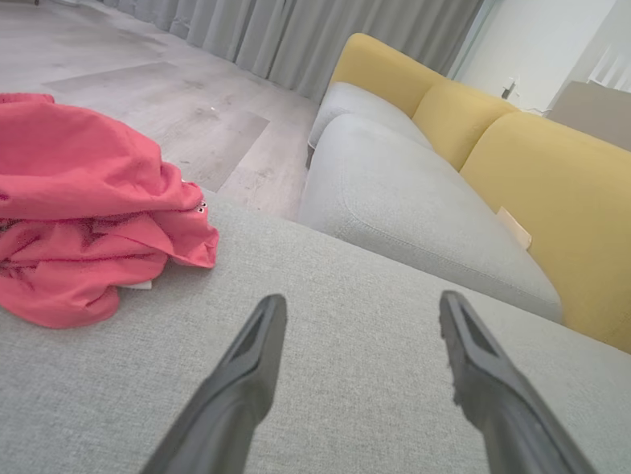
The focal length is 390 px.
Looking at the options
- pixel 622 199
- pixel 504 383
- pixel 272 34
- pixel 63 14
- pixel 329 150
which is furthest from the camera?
pixel 272 34

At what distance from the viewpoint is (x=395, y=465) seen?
0.235m

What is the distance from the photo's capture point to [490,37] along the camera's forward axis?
9.577 ft

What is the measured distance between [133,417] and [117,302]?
8.2 centimetres

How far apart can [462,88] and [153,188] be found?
89.50 inches

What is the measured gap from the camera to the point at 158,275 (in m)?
0.308

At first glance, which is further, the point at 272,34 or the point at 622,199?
the point at 272,34

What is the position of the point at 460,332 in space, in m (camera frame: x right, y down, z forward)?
(0.032, 0.021, 0.083)

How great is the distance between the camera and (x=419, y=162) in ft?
4.089

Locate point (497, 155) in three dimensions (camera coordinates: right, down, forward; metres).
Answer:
(0.696, -0.313, 1.455)

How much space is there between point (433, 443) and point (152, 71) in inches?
98.89

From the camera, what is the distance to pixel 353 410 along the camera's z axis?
0.850 ft

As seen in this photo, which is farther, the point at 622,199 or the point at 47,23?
the point at 47,23

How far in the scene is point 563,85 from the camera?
5.821ft

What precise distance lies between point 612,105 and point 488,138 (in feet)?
1.529

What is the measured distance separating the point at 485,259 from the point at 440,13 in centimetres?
342.7

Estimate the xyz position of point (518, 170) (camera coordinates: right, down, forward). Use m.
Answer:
(0.690, -0.230, 1.282)

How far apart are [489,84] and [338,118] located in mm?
1577

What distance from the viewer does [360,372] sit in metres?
0.293

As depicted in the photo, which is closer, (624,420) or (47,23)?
(624,420)

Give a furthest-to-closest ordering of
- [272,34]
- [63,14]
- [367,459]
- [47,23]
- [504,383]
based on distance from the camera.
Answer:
[272,34]
[63,14]
[47,23]
[367,459]
[504,383]

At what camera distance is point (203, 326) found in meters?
0.279

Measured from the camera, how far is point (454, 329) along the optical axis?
0.087 m
